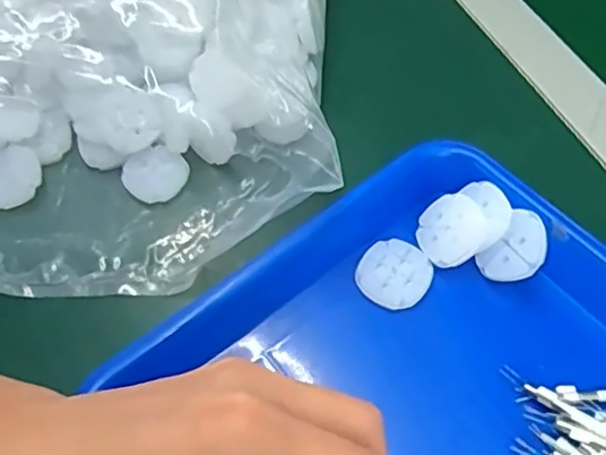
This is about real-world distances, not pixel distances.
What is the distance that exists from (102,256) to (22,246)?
0.048 meters

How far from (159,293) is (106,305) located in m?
0.030

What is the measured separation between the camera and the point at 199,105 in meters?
0.369

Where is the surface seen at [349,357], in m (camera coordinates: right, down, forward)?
(0.023, 0.063, 0.313)

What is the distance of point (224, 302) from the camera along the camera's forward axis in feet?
1.015

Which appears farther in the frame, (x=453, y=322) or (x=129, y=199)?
(x=129, y=199)

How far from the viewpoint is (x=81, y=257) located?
0.355 metres

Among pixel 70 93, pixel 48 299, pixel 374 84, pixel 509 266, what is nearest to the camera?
pixel 509 266

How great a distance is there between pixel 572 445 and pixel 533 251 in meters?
0.088

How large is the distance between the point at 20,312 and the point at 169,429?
0.611 feet

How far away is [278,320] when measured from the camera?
322mm

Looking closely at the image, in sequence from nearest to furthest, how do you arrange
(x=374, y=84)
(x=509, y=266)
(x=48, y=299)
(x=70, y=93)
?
(x=509, y=266) < (x=48, y=299) < (x=70, y=93) < (x=374, y=84)

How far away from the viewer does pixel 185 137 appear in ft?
1.213

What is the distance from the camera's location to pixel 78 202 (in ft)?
1.252

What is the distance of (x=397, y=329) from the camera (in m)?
0.314

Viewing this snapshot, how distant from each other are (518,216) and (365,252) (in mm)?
77

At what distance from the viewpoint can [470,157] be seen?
333mm

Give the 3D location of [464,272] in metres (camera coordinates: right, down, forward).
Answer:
(0.080, 0.022, 0.322)

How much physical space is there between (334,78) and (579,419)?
24.3cm

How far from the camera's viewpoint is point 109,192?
383mm

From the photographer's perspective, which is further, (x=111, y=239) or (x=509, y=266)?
(x=111, y=239)

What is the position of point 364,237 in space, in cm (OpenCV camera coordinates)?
(3.2, 0.5, 33.2)

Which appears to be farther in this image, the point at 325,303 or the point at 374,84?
the point at 374,84
